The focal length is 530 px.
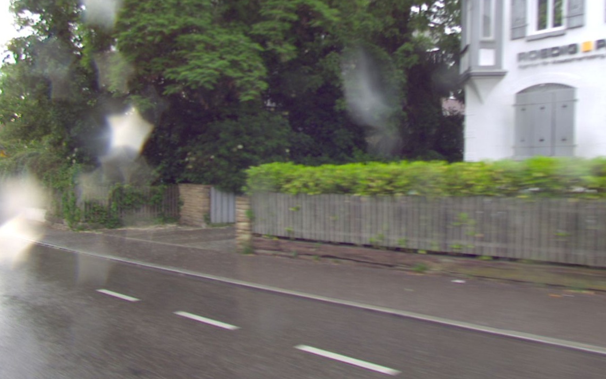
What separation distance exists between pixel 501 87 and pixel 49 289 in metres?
15.1

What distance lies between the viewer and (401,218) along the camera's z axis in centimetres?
819

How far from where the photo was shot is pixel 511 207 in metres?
7.04

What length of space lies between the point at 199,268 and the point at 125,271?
2204mm

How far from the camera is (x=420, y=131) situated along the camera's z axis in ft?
76.1

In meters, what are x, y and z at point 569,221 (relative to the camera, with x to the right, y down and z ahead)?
(3.38, 0.40, 6.69)

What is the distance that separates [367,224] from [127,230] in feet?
30.8

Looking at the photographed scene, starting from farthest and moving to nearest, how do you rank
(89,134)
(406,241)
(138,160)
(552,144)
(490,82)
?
(89,134)
(138,160)
(490,82)
(552,144)
(406,241)

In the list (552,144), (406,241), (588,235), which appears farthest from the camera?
(552,144)

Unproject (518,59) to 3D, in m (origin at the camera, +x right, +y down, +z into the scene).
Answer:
(6.28, -3.67, 15.29)

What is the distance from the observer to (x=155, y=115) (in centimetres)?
1676

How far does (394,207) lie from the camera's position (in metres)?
8.39

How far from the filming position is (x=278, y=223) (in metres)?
9.98

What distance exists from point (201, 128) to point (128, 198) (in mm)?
3130

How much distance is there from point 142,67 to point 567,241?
10842 millimetres

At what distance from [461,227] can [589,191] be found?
1.76 metres

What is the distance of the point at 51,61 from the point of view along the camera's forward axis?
18.1m

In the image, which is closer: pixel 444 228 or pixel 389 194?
pixel 444 228

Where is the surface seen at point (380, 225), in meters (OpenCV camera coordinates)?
(1.28, 0.57, 8.84)

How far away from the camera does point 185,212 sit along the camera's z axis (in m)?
16.9

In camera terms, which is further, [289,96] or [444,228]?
[289,96]

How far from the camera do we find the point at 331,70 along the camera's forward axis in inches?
830

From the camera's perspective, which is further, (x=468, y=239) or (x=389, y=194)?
(x=389, y=194)
